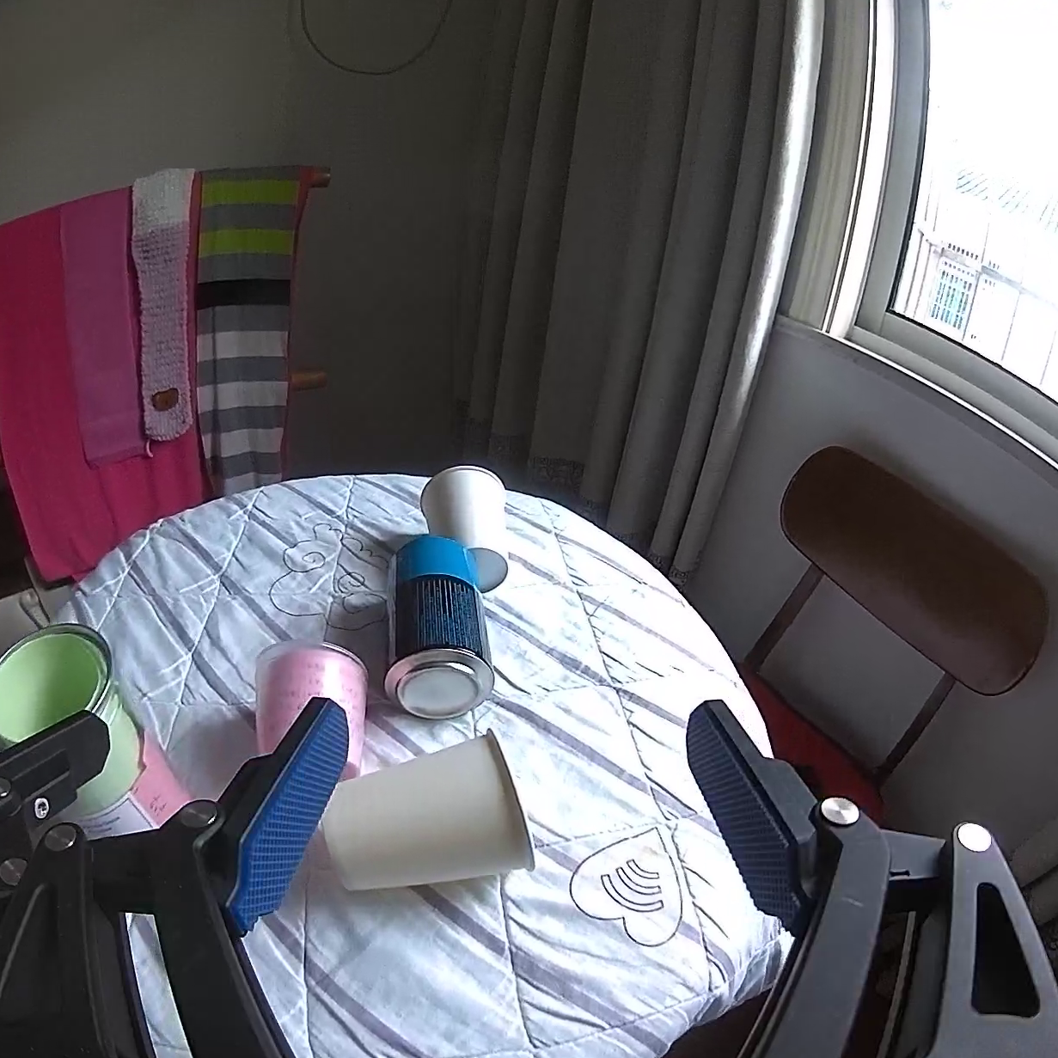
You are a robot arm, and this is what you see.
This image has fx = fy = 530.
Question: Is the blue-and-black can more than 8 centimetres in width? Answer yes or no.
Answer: no

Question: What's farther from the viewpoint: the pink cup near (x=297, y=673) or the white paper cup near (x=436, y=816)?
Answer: pink cup

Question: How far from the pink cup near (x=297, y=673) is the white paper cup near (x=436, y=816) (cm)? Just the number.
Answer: 10.9

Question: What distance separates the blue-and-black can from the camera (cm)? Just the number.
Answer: 28.7

